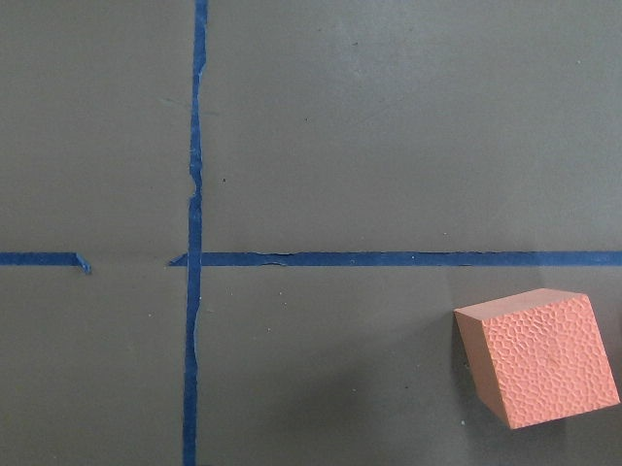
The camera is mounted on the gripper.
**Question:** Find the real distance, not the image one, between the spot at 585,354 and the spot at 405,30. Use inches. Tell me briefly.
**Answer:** Taking depth into account, the spot at 585,354 and the spot at 405,30 are 9.4 inches apart.

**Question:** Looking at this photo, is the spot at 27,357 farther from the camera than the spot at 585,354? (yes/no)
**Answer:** Yes

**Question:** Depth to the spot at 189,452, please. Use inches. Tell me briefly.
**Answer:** Seen from the camera, the spot at 189,452 lies at a depth of 12.4 inches.

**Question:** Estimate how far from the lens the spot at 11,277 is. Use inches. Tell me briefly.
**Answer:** Looking through the camera, the spot at 11,277 is about 13.2 inches away.

